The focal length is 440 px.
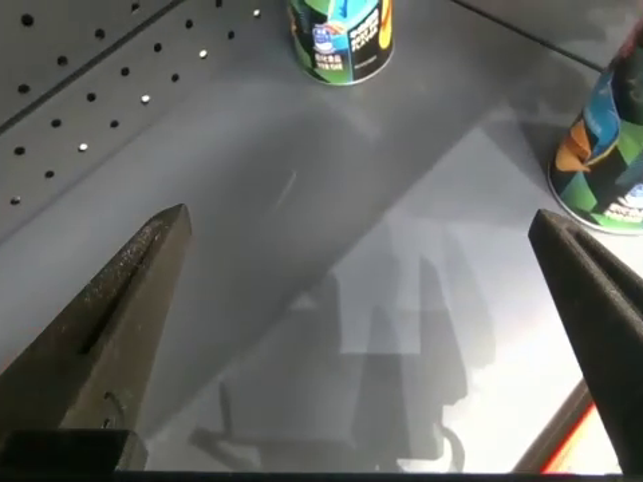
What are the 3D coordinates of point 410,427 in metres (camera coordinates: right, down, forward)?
(0.040, 0.083, 0.196)

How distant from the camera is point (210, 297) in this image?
23.7 centimetres

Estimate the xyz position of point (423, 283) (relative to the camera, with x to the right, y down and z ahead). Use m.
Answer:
(0.052, 0.021, 0.225)

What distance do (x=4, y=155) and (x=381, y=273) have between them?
0.21m

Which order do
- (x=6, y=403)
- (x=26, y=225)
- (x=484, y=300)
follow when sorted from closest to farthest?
(x=6, y=403), (x=484, y=300), (x=26, y=225)

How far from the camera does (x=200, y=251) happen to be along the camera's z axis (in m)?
0.25

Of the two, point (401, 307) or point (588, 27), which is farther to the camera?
point (588, 27)

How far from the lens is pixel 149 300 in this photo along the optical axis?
0.10 m

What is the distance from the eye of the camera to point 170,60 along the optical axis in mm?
281

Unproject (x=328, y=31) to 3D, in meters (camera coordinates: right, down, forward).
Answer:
(0.004, -0.120, 0.254)

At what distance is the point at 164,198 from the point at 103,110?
0.210 ft

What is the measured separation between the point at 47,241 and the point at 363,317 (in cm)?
19.5

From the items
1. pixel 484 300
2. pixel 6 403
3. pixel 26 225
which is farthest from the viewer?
pixel 26 225

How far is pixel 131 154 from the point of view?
0.29m

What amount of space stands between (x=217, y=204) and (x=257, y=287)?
0.197 ft

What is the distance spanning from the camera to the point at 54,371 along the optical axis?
7.4 cm

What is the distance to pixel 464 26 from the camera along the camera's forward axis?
0.31 m

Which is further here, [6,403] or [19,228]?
[19,228]

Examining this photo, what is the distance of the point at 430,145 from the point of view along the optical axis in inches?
10.38

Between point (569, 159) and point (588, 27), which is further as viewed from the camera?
point (588, 27)

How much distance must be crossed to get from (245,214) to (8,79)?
0.14 m

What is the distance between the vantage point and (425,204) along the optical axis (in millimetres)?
246
